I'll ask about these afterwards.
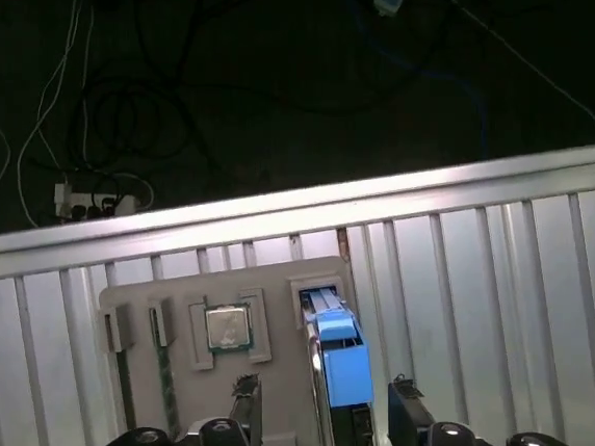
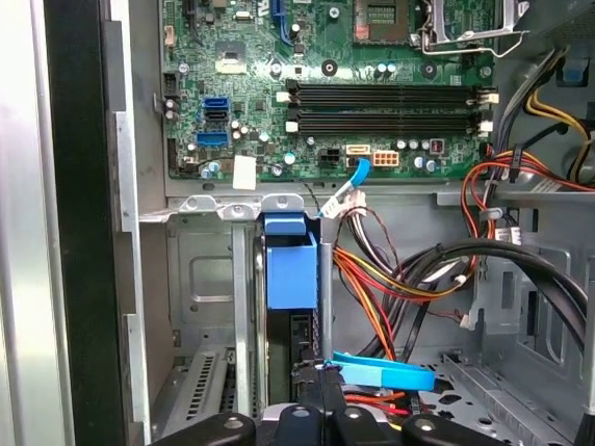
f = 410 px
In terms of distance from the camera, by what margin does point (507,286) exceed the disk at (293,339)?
about 0.109 m
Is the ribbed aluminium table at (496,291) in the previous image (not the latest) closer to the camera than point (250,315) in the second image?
no
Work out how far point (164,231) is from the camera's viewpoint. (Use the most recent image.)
about 0.311 m
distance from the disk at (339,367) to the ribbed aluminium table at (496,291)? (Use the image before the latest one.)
about 0.219 m
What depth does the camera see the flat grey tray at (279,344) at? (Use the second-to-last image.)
about 0.332 m
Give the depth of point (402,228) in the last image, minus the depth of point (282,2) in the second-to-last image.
-0.835 m
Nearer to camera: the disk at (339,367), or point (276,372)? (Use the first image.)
the disk at (339,367)
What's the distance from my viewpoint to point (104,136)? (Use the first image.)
about 1.171 m
